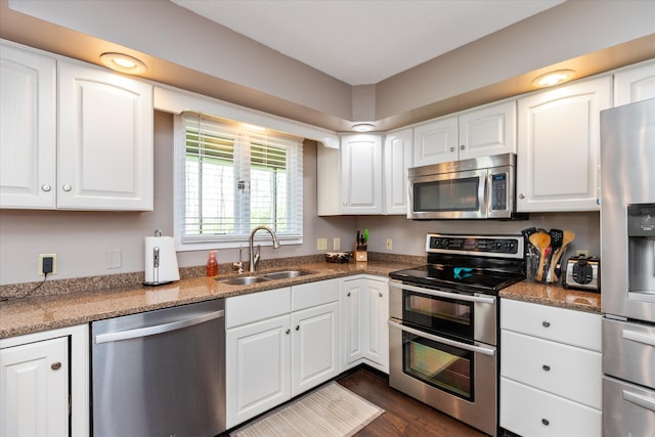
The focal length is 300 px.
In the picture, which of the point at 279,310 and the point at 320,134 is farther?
the point at 320,134

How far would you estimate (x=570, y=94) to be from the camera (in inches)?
71.2

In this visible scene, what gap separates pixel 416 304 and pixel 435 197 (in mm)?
868

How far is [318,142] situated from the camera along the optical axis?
9.91 feet

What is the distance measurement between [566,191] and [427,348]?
1351 millimetres

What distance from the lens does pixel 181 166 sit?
7.11ft

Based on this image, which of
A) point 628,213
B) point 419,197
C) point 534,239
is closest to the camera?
point 628,213

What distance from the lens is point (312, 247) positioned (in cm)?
302

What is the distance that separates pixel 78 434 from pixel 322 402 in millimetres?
1409

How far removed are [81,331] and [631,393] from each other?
8.10ft

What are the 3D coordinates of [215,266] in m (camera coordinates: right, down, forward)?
(-0.86, 0.37, 2.29)

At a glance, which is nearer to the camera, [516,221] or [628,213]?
[628,213]

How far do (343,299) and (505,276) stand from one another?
1.22 m

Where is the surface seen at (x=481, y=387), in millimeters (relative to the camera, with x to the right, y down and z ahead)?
(945, 1036, 1841)

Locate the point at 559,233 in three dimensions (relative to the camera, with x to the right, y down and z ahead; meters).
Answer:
(1.54, 0.10, 2.00)

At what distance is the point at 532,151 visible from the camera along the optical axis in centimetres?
197

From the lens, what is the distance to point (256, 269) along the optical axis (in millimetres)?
2500

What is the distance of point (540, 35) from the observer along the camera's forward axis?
1695mm

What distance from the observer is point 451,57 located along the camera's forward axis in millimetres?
2092

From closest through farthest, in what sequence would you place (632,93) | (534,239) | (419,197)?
(632,93), (534,239), (419,197)

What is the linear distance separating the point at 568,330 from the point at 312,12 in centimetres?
224

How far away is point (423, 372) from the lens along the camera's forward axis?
215 centimetres

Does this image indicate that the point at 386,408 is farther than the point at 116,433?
Yes
